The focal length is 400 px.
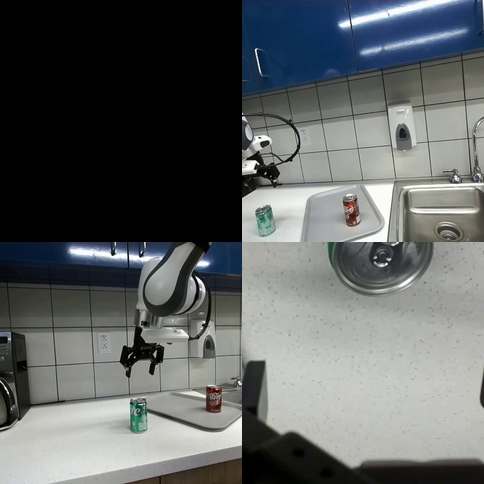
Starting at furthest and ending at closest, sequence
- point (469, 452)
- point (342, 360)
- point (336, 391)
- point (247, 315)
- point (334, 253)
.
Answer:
point (469, 452) → point (336, 391) → point (342, 360) → point (247, 315) → point (334, 253)

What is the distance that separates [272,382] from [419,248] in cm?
25.4

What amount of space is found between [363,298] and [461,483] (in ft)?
0.916

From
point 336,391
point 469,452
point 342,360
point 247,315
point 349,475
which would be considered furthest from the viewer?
point 469,452

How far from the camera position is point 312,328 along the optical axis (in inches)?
14.77

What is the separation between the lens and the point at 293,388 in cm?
43.1

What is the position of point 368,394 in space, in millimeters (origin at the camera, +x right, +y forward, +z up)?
(5, 451, -34)

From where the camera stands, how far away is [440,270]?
13.80 inches

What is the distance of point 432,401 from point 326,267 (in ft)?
0.707

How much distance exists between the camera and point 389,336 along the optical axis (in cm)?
39.6

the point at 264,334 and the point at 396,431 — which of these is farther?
the point at 396,431

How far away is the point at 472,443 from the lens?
540 millimetres

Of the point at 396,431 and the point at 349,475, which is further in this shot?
the point at 396,431

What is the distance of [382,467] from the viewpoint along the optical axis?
3.81 inches

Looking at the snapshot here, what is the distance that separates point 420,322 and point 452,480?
30.2 cm

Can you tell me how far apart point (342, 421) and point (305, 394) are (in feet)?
0.213

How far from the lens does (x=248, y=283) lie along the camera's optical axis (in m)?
0.330

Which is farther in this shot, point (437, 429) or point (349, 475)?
point (437, 429)

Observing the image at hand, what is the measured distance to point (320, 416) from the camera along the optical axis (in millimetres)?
467

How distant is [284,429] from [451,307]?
9.37 inches

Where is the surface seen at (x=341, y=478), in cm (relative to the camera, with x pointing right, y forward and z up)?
(-0.5, 8.3, -2.3)

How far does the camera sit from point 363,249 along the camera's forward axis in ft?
0.691

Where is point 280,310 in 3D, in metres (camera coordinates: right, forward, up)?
(-0.075, 0.355, 0.047)
